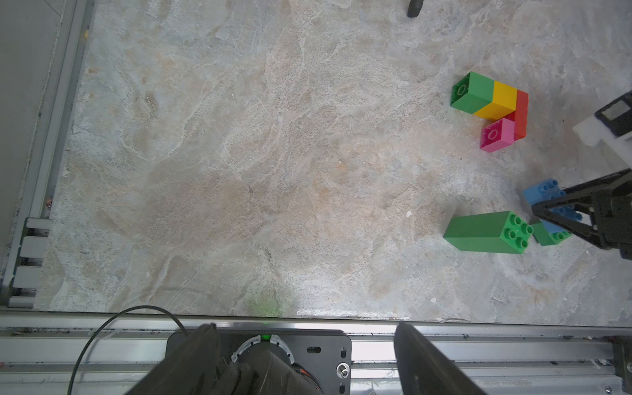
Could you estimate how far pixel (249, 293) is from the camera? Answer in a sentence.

The distance between the camera and pixel (249, 293) comes out to 24.9cm.

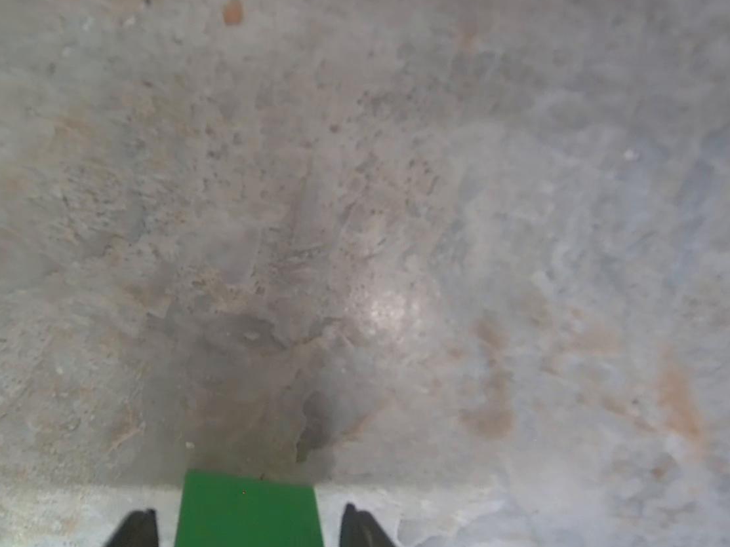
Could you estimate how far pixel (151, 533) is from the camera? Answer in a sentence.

The distance between the camera and pixel (151, 533) comes out to 8.0cm.

